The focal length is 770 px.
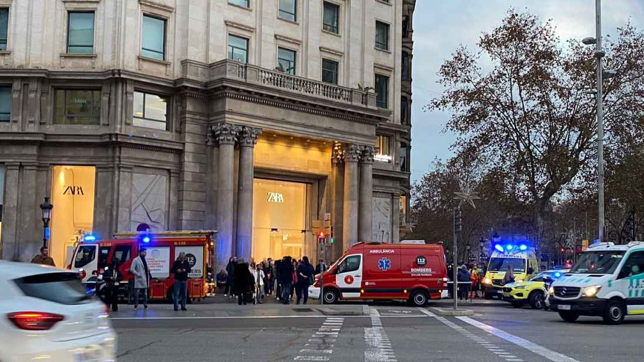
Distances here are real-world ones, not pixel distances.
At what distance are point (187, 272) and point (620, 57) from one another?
28.5 m

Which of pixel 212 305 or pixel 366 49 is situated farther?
pixel 366 49

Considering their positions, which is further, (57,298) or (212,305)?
(212,305)

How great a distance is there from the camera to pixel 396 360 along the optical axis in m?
12.1

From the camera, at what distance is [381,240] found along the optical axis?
45.5 m

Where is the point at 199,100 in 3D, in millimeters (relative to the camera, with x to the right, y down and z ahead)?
(-5839, -3813, 36870)

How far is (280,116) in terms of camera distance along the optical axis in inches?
1486

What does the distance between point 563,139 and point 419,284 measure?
54.8 feet

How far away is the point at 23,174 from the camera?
34.3 metres

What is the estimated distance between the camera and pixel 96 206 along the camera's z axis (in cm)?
3487

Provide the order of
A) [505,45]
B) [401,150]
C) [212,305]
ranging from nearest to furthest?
[212,305]
[505,45]
[401,150]

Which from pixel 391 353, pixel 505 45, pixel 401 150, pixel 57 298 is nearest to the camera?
pixel 57 298

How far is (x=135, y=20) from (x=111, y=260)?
12.6m

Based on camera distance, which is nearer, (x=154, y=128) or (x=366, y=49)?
(x=154, y=128)

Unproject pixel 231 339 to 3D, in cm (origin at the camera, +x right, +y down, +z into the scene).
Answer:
(-179, 315, 1524)

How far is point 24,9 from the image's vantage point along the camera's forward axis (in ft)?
116

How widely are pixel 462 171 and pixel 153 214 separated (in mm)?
23761

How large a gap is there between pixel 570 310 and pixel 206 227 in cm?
1983

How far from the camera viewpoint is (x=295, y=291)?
1261 inches

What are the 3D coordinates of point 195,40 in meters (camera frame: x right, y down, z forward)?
(-6.08, -6.75, 37.20)

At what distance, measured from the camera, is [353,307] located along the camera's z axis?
2666 cm

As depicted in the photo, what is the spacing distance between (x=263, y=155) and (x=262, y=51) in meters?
5.31

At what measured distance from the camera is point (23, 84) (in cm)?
3475
